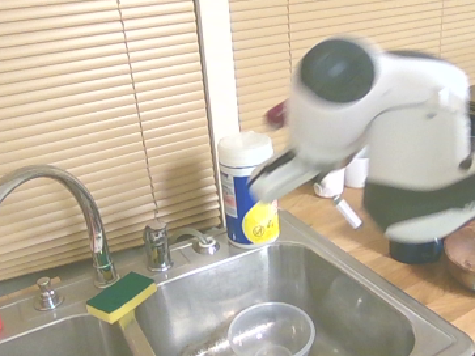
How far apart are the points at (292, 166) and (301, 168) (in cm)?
1.1
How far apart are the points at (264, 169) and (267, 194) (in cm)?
4.3
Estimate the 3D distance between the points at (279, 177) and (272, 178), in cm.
0.8
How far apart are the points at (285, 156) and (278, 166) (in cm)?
1.5
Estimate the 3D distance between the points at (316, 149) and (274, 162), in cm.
6.9
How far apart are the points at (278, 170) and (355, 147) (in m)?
0.10
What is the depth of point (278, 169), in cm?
61.9
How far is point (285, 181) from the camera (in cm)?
62.7
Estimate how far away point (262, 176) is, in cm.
61.0
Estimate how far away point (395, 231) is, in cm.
50.6
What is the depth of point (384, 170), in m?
0.49
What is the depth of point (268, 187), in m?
0.62
